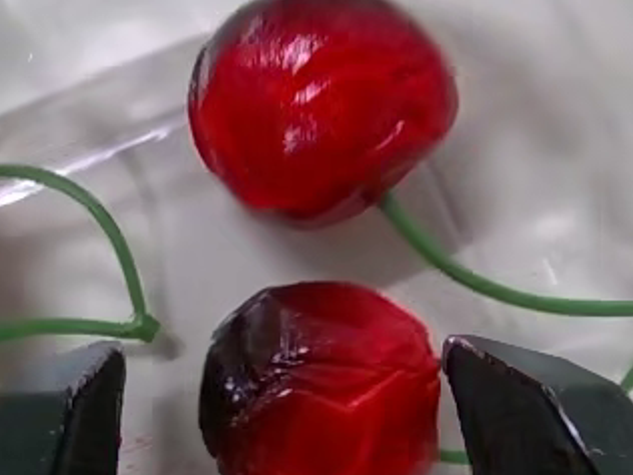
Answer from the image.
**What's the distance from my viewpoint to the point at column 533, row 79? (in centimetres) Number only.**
11.6

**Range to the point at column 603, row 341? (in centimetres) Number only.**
11.1

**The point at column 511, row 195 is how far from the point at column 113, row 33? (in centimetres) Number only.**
6.1

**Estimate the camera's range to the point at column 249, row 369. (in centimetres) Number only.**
9.2

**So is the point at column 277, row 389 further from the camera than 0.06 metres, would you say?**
Yes.

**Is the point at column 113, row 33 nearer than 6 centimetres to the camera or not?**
No.

